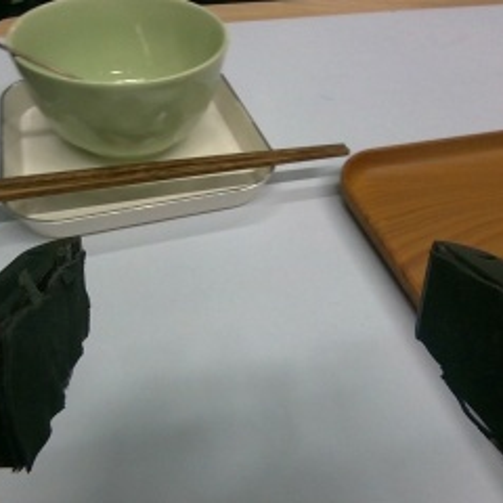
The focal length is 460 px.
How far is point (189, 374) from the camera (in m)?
0.188
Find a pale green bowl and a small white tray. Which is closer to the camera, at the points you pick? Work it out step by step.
Pale green bowl: pixel (139, 49), depth: about 30.6 cm
Small white tray: pixel (86, 212), depth: about 24.7 cm
Comparison: 24.7 < 30.6
Answer: small white tray
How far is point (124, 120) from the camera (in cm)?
23.4
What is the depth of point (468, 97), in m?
0.353
